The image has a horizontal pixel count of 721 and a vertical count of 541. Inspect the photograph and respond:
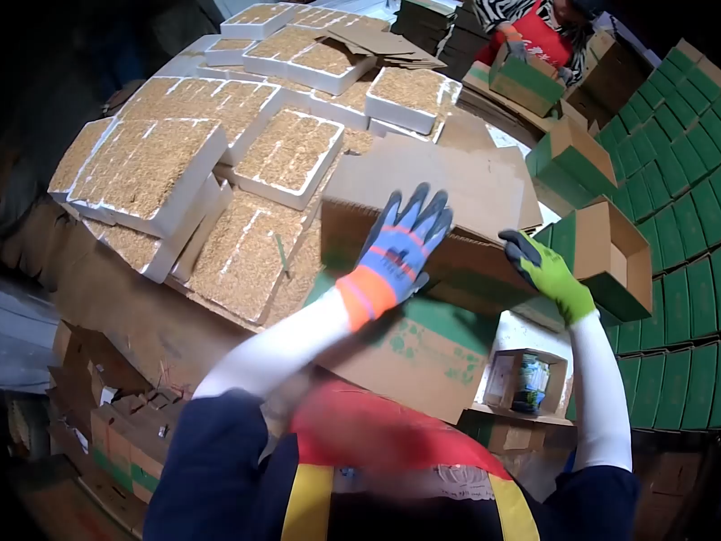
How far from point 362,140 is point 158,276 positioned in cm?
59.6

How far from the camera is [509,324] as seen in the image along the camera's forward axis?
0.663 metres

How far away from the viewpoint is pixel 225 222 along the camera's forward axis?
57.9 cm

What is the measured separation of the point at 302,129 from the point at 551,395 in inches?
35.95

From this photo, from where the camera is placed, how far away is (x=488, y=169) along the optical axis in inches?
23.67

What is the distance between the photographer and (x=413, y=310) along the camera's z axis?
0.603m

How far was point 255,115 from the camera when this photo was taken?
52.3 cm

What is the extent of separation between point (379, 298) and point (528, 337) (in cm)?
58.1

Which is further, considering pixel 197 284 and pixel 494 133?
pixel 494 133

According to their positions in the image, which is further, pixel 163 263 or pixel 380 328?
pixel 380 328

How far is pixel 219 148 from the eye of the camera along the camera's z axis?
452 mm

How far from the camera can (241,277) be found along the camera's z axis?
1.825 feet

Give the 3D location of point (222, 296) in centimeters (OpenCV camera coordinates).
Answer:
(-29.7, 5.6, 54.0)

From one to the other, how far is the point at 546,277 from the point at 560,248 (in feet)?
0.885

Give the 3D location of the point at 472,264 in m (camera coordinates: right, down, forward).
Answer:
(0.195, -0.010, 0.456)

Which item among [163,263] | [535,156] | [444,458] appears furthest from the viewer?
[535,156]

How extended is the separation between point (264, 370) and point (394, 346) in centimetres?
34.7

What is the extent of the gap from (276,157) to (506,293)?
0.613 meters

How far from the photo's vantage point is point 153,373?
3.765ft

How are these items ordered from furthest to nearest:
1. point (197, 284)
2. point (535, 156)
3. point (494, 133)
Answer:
1. point (494, 133)
2. point (535, 156)
3. point (197, 284)

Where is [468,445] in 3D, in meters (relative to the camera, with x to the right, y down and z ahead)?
(0.106, 0.175, 0.220)

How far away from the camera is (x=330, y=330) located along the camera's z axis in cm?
31.8

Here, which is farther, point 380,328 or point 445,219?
point 380,328
